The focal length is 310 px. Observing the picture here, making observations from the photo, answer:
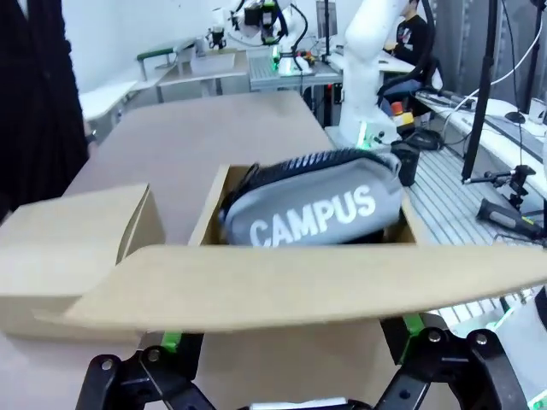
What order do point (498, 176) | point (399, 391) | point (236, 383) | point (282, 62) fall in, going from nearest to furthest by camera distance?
point (399, 391) < point (236, 383) < point (498, 176) < point (282, 62)

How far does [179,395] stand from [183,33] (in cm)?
356.3

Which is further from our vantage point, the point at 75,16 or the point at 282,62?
the point at 75,16

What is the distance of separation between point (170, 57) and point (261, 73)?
0.797m

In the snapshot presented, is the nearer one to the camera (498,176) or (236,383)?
(236,383)

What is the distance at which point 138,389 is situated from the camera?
0.086 metres

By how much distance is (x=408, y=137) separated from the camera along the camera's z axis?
3.111 feet

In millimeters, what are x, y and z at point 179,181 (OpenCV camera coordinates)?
(-176, -52, 561)

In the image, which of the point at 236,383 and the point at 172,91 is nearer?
the point at 236,383

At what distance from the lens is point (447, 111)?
93.8 cm

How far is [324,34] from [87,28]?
2.366 m

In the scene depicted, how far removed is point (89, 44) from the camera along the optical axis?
2.485 meters

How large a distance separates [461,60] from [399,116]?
8.500 feet

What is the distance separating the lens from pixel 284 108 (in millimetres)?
867

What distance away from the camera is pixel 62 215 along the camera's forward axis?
331 millimetres

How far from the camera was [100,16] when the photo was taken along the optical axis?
8.121 feet

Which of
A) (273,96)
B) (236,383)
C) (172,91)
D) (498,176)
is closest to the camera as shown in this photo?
(236,383)

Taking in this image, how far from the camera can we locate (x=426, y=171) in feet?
2.720

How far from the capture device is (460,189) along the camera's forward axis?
75.8 cm

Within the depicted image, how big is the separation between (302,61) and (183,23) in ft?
6.017

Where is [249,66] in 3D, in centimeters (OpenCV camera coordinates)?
(-16.6, -101.6, 203.6)

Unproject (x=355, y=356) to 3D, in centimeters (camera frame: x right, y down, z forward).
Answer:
(8.2, 14.7, 27.9)
